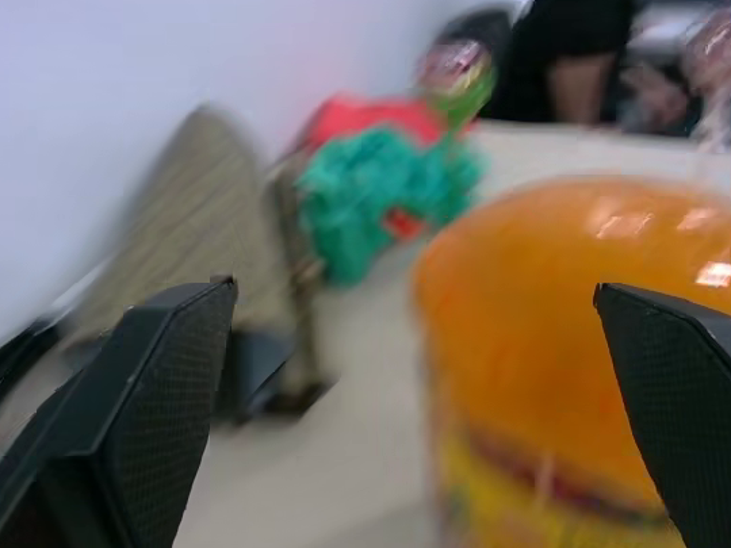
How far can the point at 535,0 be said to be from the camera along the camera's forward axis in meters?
1.01

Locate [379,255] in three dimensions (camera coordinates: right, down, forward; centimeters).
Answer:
(1.4, -1.9, 52.7)

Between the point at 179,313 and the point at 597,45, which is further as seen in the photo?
the point at 597,45

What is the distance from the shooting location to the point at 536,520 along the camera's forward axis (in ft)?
0.47

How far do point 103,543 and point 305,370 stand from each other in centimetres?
33.8

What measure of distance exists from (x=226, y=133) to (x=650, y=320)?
459 mm

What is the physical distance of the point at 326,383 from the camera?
1.327 feet

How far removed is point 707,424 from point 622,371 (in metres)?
0.02

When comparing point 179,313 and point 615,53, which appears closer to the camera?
point 179,313

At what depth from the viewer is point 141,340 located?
7.1 cm

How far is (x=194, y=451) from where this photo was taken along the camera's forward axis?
0.08 meters

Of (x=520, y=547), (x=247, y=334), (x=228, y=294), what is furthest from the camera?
(x=247, y=334)

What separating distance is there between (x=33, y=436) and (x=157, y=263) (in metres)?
0.33

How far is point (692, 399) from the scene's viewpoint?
0.07 metres

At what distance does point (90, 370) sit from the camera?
0.221 ft

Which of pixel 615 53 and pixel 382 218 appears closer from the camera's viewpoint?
pixel 382 218

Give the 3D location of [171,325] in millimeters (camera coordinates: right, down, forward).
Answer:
(-27, 7, 74)

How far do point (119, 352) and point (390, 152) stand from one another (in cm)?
50.5

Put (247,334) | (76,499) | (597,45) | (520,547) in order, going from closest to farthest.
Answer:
(76,499), (520,547), (247,334), (597,45)

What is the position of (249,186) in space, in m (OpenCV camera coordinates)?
(-0.095, -0.073, 0.441)

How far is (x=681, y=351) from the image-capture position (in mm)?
75

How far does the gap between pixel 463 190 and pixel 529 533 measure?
407mm

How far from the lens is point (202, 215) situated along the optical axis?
1.331 feet
